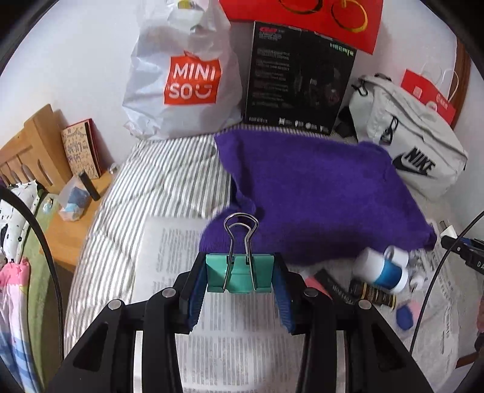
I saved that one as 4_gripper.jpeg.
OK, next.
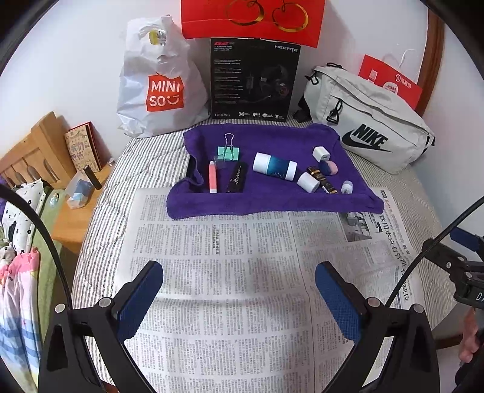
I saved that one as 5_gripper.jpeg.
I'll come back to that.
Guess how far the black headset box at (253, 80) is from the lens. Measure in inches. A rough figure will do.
15 inches

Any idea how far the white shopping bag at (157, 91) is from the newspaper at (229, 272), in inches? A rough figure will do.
15 inches

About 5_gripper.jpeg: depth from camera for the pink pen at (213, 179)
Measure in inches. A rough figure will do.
12 inches

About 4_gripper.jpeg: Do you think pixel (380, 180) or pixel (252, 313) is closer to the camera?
pixel (252, 313)

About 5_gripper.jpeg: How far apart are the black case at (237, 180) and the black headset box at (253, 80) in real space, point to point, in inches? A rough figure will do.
11 inches

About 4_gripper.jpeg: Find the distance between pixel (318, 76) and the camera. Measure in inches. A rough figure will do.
11 inches

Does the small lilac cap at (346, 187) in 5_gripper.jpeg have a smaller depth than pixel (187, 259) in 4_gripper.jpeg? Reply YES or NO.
NO

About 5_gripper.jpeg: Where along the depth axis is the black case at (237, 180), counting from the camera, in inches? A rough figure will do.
12 inches

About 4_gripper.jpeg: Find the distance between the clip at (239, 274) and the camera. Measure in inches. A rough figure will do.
4 inches

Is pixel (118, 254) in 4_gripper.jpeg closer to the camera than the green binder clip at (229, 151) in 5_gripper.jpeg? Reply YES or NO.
YES

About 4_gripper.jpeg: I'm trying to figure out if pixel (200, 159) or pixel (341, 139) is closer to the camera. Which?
pixel (200, 159)

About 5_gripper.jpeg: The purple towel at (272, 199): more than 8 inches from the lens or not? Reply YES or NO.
YES

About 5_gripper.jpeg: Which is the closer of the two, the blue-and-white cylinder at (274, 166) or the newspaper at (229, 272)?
the newspaper

